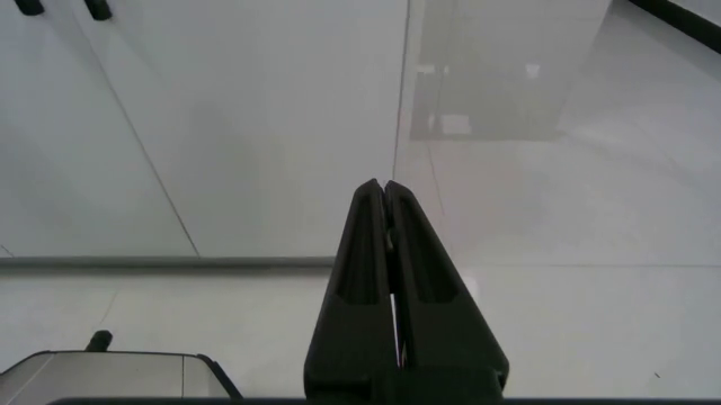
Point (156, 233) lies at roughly 75.4 centimeters from the camera.
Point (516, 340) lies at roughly 73.0 centimeters from the camera.
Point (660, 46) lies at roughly 154.2 centimeters from the camera.
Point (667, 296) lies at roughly 79.6 centimeters from the camera.
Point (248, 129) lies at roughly 55.1 centimeters from the camera.
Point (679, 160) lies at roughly 108.4 centimeters from the camera.
